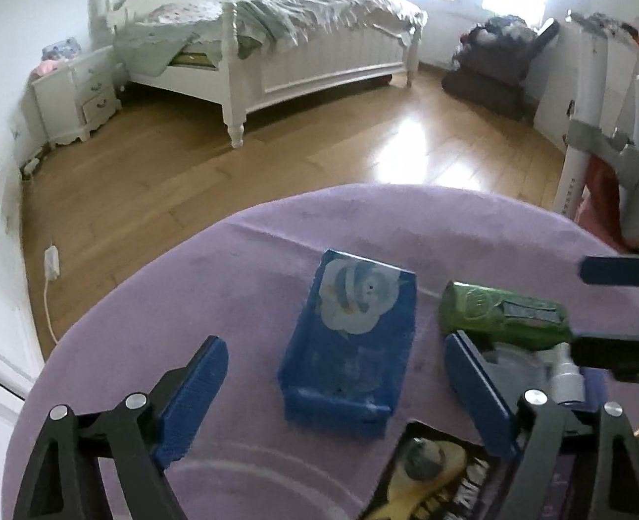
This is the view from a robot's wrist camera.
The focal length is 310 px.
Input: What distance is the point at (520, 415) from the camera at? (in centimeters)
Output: Approx. 6.1 centimeters
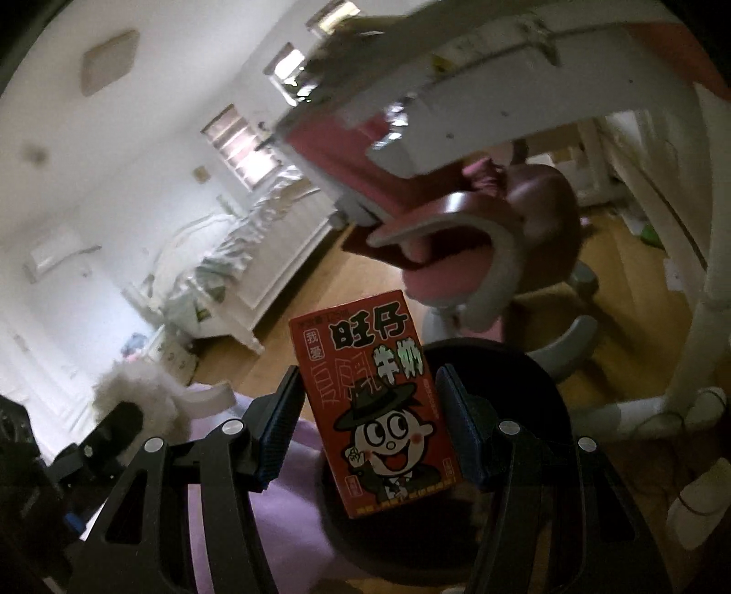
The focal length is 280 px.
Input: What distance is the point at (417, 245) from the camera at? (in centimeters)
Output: Approx. 50.2 centimeters
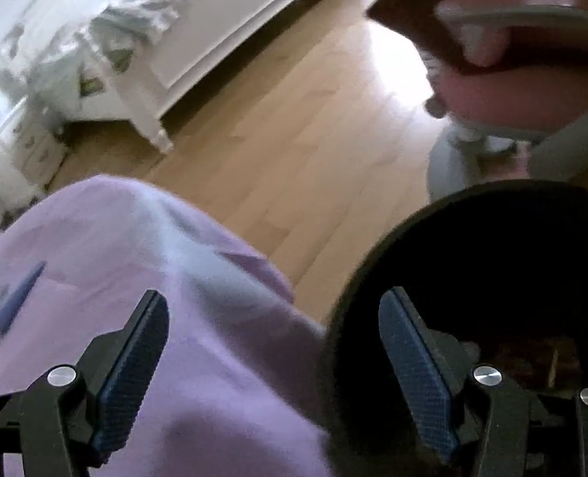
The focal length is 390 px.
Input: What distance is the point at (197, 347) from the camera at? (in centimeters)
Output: Approx. 21.7 centimeters
